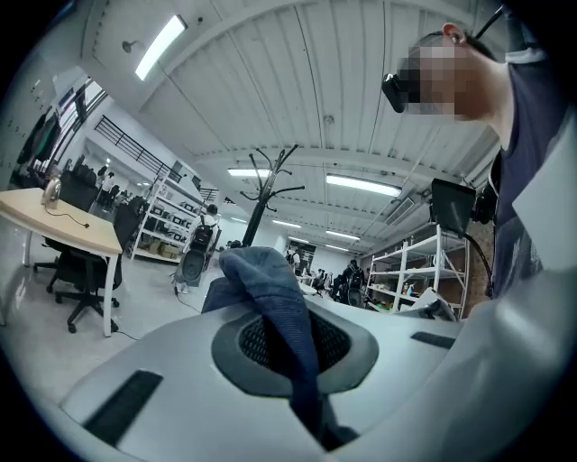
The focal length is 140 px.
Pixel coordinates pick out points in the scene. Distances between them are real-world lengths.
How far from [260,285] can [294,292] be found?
0.077ft

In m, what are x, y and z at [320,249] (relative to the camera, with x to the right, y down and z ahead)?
(1.229, 0.778, 5.065)

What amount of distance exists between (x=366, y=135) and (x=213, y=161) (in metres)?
3.13

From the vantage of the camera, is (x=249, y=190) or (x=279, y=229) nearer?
(x=249, y=190)

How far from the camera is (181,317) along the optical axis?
1209mm

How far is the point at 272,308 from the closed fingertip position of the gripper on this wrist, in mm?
36

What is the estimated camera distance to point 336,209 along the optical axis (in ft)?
11.82

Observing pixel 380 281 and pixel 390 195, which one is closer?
pixel 390 195

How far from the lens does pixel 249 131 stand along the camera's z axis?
77.63 inches

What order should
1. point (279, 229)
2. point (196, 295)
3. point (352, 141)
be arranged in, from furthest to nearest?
1. point (279, 229)
2. point (196, 295)
3. point (352, 141)

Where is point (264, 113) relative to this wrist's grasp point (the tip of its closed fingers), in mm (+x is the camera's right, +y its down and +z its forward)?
(-345, -1709, 1469)

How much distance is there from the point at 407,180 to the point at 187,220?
4.69 m

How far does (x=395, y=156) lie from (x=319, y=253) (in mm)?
4049

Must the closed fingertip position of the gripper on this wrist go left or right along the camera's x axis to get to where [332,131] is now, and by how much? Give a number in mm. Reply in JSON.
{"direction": "right", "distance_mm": 599}

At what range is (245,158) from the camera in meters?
2.44

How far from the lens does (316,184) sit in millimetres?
2932

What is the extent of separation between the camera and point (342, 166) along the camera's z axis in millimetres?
2132

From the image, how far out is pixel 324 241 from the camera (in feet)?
15.90

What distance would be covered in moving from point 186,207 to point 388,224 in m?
5.06

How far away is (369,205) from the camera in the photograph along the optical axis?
2989 millimetres

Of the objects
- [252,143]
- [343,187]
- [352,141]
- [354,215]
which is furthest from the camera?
[354,215]

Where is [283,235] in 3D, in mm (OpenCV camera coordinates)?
(-170, 246, 4867)

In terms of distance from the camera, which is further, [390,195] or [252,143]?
[252,143]

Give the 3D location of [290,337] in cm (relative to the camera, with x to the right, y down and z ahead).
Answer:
(0.1, 6.4, 6.8)

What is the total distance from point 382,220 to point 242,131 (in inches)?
147.84

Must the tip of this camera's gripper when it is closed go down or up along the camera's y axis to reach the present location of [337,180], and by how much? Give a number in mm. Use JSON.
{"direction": "up", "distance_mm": 820}

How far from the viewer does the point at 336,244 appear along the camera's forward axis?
475.9 centimetres
